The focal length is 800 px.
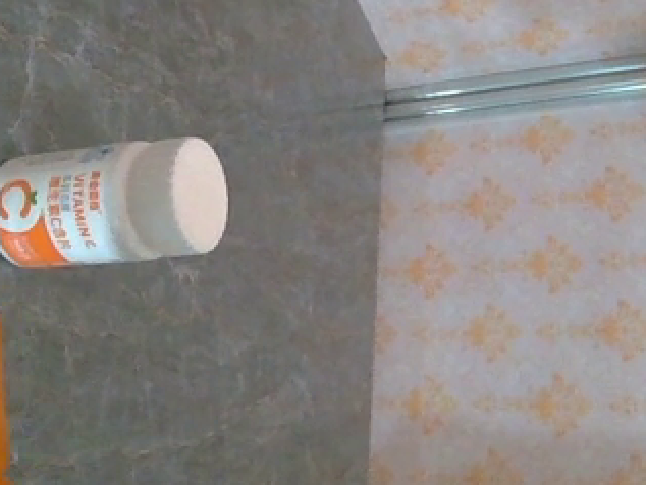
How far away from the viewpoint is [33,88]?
322 millimetres

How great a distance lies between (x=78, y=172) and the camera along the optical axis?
27.6cm

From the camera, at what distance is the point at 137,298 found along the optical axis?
1.263 ft

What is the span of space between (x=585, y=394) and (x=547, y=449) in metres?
0.06

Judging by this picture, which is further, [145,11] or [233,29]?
[233,29]

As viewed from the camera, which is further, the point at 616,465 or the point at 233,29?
the point at 616,465

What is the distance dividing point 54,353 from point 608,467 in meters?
0.56

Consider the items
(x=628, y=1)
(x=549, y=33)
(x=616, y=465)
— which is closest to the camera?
(x=616, y=465)

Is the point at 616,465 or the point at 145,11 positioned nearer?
the point at 145,11

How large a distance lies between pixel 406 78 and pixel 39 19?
0.63m

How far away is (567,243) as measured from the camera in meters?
0.81

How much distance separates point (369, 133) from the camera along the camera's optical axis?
79.6 cm

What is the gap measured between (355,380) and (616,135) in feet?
1.25

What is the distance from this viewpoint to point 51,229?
0.28 metres

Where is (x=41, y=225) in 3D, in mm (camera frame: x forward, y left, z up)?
(280, 101, 6)

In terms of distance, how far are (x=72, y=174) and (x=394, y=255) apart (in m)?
0.62

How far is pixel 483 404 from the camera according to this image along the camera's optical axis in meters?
0.78

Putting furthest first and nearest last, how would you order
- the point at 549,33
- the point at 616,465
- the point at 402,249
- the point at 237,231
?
the point at 402,249 > the point at 549,33 > the point at 616,465 > the point at 237,231

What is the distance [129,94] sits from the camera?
39.0 centimetres

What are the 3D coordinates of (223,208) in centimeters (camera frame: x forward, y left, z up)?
(29.3, 3.7, 1.2)

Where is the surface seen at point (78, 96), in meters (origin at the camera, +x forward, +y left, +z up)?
(0.351, 0.110, 0.065)

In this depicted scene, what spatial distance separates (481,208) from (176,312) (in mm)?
509

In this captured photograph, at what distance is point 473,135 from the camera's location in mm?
898
